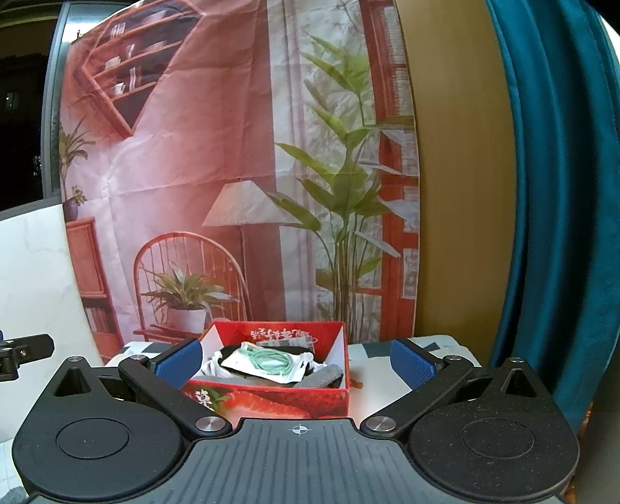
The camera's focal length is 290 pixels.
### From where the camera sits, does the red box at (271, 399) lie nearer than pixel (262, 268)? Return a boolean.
True

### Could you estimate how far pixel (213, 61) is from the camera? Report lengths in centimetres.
69.2 cm.

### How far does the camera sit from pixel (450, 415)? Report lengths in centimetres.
5.5 cm.

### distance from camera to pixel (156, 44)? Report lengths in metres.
0.677 m.

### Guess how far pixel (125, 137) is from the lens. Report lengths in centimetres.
77.8 cm.

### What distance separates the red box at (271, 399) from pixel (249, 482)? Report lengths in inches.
17.4 in.

